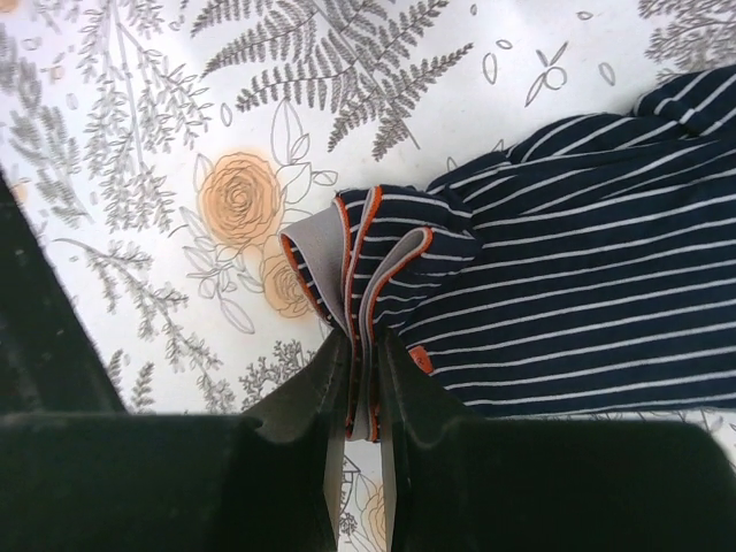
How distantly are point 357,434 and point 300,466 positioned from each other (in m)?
0.090

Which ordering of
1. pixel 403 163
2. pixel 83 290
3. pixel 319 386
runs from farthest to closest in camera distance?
pixel 83 290 > pixel 403 163 > pixel 319 386

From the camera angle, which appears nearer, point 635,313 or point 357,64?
point 635,313

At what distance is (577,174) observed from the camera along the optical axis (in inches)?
5.27

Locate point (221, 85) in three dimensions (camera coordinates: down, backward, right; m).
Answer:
(-0.081, -0.185, -0.061)

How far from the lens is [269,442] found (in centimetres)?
4.2

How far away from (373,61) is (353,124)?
0.076ft

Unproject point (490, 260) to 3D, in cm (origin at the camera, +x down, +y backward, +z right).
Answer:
(-0.7, -14.4, 3.9)

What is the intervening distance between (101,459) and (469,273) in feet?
0.411

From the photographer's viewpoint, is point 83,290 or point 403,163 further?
point 83,290

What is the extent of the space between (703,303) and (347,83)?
135 millimetres

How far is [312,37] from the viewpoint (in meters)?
0.169

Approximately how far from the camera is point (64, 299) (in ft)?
0.756

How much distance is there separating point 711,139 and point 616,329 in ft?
0.191

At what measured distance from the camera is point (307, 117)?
173mm

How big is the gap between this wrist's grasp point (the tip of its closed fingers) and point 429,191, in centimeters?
5.5

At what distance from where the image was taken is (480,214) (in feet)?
0.475

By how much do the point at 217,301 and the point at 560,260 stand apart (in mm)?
138

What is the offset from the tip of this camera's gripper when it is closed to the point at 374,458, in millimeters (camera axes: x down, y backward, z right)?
(51, -29, 4)

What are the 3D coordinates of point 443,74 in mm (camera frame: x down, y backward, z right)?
(-71, -154, 26)

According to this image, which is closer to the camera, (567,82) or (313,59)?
(567,82)

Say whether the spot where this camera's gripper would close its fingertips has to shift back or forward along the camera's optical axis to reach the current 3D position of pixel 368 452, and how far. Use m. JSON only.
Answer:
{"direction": "forward", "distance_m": 0.029}

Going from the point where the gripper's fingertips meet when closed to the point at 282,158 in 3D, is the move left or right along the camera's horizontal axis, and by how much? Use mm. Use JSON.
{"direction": "left", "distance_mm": 33}

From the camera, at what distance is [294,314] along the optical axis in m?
0.184

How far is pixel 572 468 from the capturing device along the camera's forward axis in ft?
0.105

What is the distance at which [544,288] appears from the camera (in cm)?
13.8

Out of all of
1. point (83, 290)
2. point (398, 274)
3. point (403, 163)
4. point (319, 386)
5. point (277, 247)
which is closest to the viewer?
point (319, 386)
